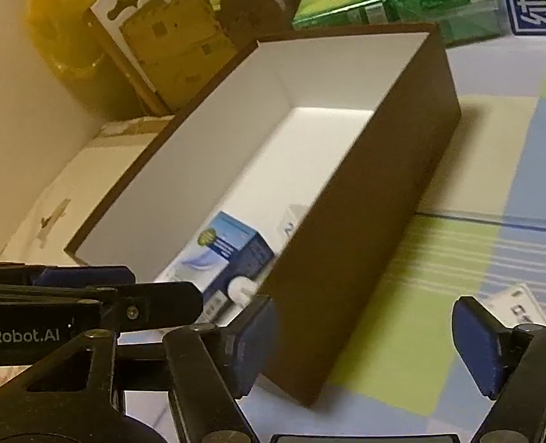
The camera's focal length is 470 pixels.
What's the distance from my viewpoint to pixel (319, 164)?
~52 cm
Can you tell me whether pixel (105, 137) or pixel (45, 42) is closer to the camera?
pixel (45, 42)
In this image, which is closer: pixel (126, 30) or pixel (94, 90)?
pixel (126, 30)
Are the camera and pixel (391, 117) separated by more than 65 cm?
no
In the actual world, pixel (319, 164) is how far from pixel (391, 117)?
~17 cm
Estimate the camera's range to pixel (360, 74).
~51 cm
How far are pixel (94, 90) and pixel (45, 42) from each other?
~27 cm
